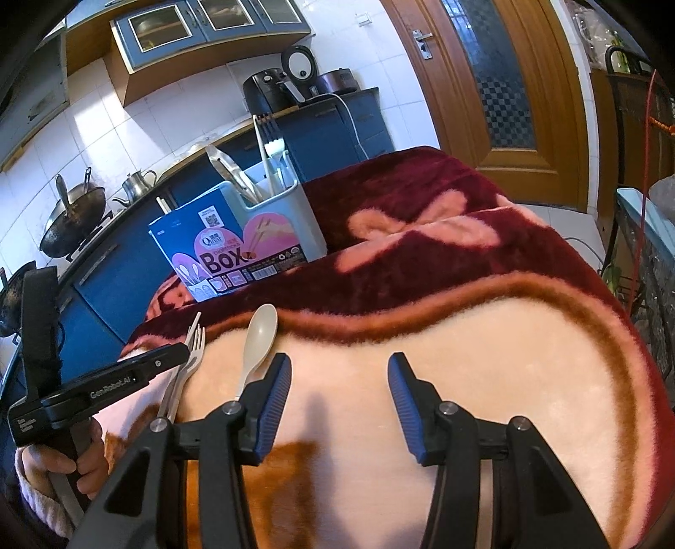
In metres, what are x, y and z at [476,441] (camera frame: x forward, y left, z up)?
(0.059, -0.040, -0.043)

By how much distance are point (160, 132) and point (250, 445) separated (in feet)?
4.515

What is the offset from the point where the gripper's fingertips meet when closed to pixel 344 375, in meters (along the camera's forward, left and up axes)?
(0.014, -0.002, -0.011)

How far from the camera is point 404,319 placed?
0.511ft

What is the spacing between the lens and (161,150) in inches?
34.03

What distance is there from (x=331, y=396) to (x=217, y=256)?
19.3cm

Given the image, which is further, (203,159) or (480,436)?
(203,159)

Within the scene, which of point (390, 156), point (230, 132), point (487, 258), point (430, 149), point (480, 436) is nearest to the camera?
point (480, 436)

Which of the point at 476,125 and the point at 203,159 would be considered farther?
the point at 476,125

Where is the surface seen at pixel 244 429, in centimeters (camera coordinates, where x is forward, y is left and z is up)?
(7.0, 3.0, -4.4)

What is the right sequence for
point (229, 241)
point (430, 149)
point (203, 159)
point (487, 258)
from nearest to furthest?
point (487, 258)
point (229, 241)
point (430, 149)
point (203, 159)

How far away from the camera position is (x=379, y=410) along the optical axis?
119mm

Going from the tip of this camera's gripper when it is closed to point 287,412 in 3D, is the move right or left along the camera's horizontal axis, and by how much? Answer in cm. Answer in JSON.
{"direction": "left", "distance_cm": 3.1}

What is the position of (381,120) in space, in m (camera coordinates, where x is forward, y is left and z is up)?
(1.244, -0.250, 0.999)

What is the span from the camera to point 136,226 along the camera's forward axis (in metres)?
0.524

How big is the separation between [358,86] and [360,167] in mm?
1152

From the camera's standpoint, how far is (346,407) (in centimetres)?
12.7

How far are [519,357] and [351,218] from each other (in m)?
0.242

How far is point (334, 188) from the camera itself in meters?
0.413

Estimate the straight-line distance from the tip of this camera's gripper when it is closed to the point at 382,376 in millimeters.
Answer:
24

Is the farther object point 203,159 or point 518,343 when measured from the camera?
point 203,159

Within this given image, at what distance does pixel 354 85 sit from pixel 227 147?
3.017ft

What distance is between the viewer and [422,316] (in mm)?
152

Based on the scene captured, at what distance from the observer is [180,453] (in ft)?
0.200

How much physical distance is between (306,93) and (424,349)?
142.5 centimetres

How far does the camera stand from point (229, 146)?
2.219 feet

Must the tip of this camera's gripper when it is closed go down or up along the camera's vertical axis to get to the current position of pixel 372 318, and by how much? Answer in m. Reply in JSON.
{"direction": "up", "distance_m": 0.020}
